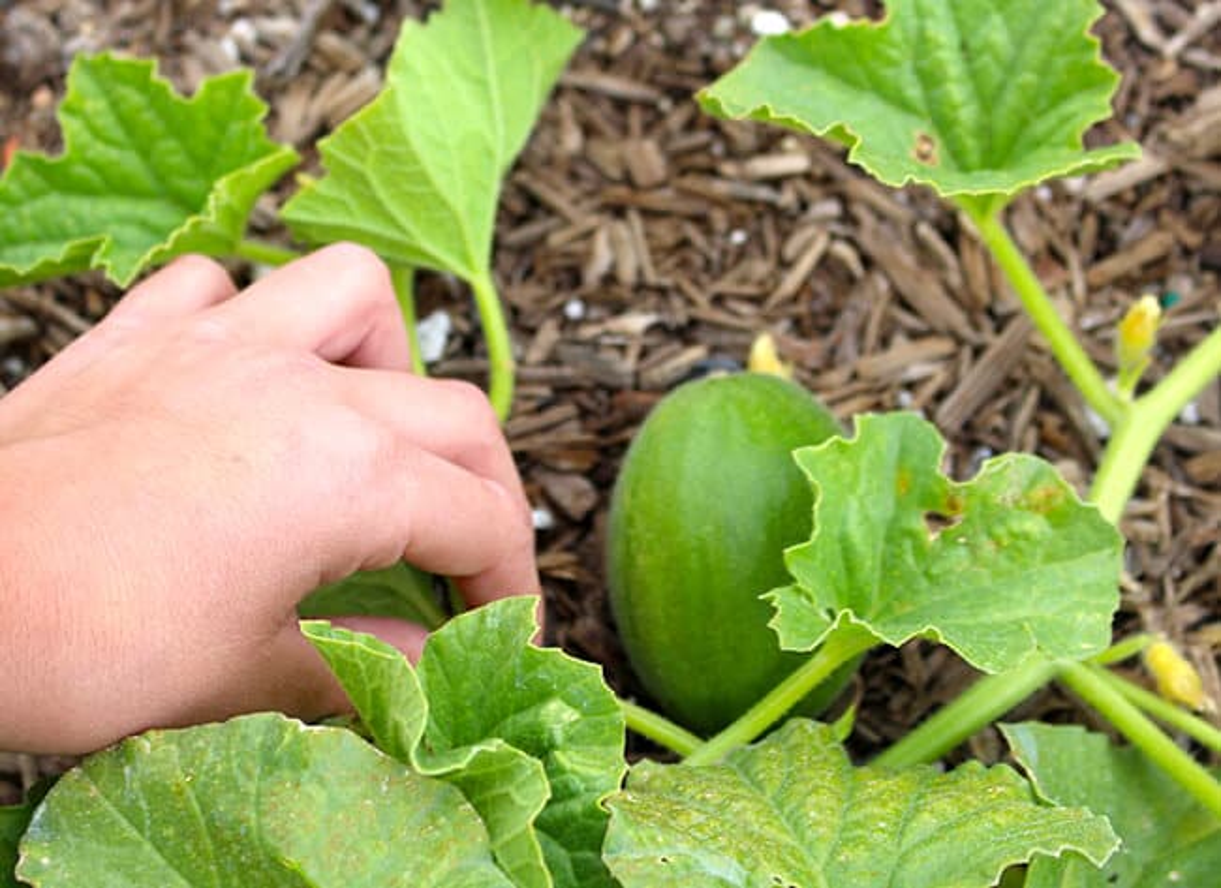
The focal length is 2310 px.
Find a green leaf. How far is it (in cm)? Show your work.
Pixel: (957, 567)
Opposite edges: (814, 526), (1114, 586)
Apparent size = sqrt((1114 - 814)**2 + (586 - 526)**2) = 306 px
True size ~ 6.9 cm
Depth = focal length * true size / apparent size = 2310 * 6.9 / 306 = 52.1 cm
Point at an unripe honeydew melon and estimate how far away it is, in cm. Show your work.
Pixel: (709, 539)
Opposite edges: (682, 723), (739, 374)
Apparent size = sqrt((739 - 682)**2 + (723 - 374)**2) = 354 px
True size ~ 8.4 cm
Depth = focal length * true size / apparent size = 2310 * 8.4 / 354 = 54.8 cm
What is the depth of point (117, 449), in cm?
47.6
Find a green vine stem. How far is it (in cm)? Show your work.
Pixel: (1047, 318)
Opposite edges: (970, 207), (1114, 423)
Apparent size = sqrt((1114 - 970)**2 + (423 - 207)**2) = 260 px
True size ~ 6.5 cm
Depth = focal length * true size / apparent size = 2310 * 6.5 / 260 = 57.8 cm
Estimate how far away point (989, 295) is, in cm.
64.7
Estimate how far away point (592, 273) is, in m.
0.65
